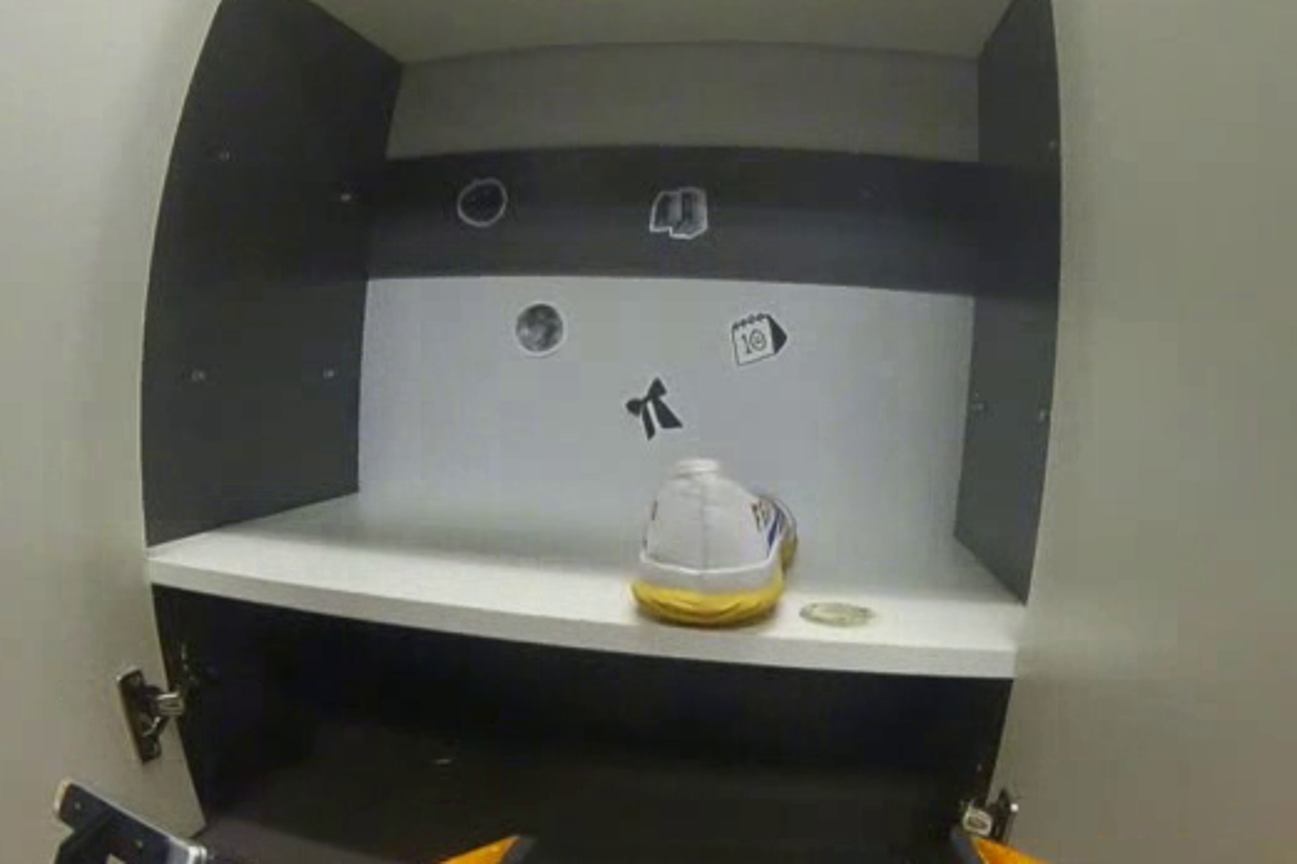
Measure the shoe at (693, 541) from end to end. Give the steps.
True size ≈ 6.5 cm
Opposite edges: (645, 525), (784, 572)
Apparent size = √((784 - 645)² + (572 - 525)²) = 147 px
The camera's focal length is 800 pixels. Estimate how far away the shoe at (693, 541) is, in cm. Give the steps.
Depth = focal length × true size / apparent size = 800 × 6.5 / 147 = 35.4 cm
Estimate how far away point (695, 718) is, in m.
0.596
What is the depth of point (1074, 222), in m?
0.285
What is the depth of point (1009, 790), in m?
0.318
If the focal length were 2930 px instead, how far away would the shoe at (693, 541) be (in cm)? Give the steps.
Depth = focal length × true size / apparent size = 2930 × 6.5 / 147 = 129.6 cm
